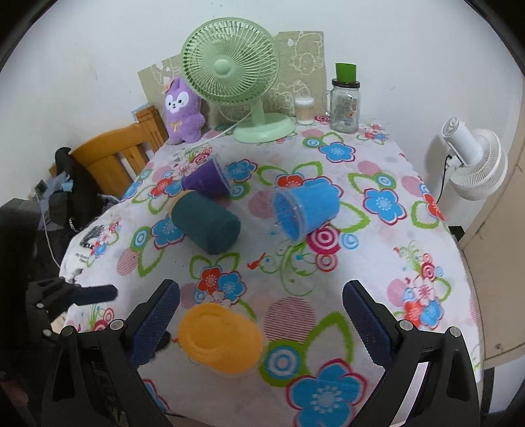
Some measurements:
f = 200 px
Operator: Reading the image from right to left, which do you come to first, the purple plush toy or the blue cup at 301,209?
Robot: The blue cup.
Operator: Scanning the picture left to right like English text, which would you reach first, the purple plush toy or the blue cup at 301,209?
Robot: The purple plush toy.
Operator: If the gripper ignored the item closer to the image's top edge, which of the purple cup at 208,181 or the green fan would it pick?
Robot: The purple cup.
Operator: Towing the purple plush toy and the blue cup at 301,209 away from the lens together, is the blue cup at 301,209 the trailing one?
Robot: Yes.
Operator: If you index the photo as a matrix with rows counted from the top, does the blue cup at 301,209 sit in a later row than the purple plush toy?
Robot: Yes.
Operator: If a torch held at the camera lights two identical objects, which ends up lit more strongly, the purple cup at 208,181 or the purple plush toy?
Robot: The purple cup.
